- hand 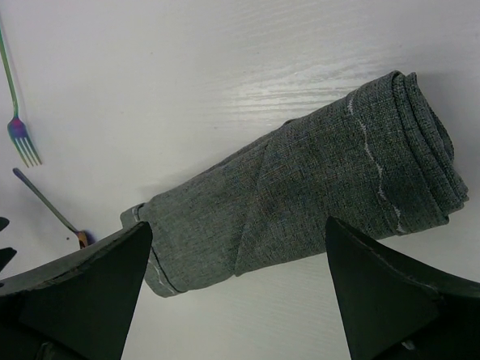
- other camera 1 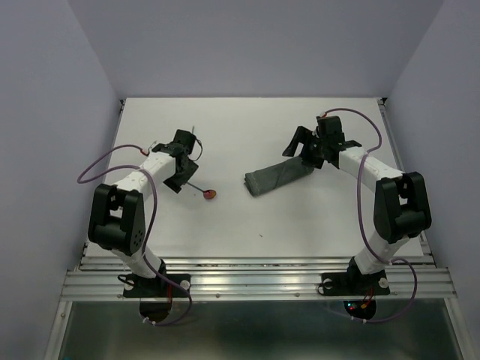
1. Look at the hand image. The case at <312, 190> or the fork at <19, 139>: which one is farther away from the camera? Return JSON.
{"estimate": "fork"}
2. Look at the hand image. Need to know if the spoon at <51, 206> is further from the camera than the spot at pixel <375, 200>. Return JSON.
{"estimate": true}
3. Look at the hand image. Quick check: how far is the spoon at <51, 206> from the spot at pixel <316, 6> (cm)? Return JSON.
{"estimate_cm": 42.5}
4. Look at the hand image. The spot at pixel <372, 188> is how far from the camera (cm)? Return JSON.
{"estimate_cm": 16.1}
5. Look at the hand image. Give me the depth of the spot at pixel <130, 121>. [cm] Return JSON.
{"estimate_cm": 30.3}
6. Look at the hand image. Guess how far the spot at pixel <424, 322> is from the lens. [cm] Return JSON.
{"estimate_cm": 6.5}
